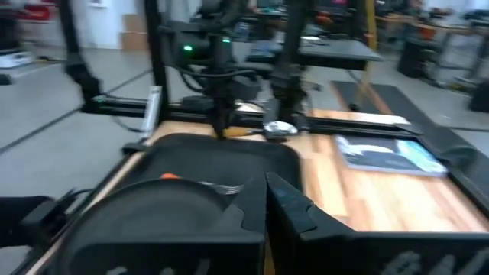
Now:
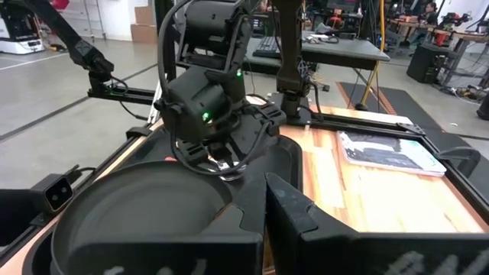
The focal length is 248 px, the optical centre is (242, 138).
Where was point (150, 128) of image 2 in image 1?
[145, 143]
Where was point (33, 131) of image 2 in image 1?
[24, 147]
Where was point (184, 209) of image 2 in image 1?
[186, 229]
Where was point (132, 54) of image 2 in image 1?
[121, 63]
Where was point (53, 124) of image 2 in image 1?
[44, 139]
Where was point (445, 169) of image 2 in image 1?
[445, 169]
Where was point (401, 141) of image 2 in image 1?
[399, 142]
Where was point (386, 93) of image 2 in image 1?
[378, 90]
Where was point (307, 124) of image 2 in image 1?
[303, 130]
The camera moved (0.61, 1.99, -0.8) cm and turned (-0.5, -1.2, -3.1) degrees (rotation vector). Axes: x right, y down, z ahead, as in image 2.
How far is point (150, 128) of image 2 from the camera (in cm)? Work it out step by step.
In image 1: (145, 143)
Lens distortion: small
Without the rotation = (145, 143) rotated by (0.5, 1.2, 3.1) degrees = (151, 136)
Disparity in y = 136 − 128 = 8 px, too small to triangulate
Estimated depth ≈ 63.7 cm
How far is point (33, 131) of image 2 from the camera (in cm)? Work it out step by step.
In image 1: (24, 147)
Lens distortion: small
Without the rotation = (24, 147) rotated by (0.5, 1.2, 3.1) degrees = (33, 133)
Disparity in y = 133 − 131 = 2 px, too small to triangulate
Estimated depth ≈ 210.8 cm
